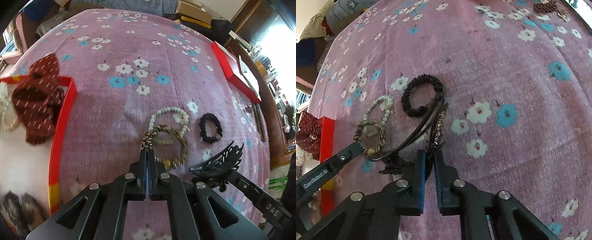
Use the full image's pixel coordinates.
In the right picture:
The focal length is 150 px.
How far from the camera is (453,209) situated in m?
0.069

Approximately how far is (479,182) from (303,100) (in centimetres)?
272.3

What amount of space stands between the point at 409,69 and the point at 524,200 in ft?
0.714

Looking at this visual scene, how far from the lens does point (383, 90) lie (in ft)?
0.691

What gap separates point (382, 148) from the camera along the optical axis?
180 millimetres

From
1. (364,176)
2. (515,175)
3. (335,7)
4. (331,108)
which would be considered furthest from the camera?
(335,7)

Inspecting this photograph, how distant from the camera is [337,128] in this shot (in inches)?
9.30

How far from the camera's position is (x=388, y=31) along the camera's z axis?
0.264 m

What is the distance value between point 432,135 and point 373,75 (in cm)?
18.4

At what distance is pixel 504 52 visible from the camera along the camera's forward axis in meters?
0.154

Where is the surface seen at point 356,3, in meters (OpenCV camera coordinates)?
(-0.884, -1.245, 0.970)

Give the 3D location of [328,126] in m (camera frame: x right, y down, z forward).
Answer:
(-0.231, 0.014, 0.232)

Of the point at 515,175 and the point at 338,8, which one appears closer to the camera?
the point at 515,175

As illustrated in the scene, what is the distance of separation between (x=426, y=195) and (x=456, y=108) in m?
0.099

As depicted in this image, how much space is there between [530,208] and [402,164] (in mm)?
138

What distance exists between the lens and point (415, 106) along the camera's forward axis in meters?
0.179

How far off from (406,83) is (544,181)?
204 mm

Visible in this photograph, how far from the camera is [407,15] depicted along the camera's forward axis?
260 millimetres

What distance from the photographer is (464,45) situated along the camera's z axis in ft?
0.583

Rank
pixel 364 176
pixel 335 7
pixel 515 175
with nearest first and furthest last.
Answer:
1. pixel 515 175
2. pixel 364 176
3. pixel 335 7

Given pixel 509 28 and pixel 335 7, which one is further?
pixel 335 7

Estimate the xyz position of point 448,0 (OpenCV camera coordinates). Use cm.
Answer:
(1.8, -24.2, 22.5)

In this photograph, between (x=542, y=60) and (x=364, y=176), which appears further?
(x=364, y=176)
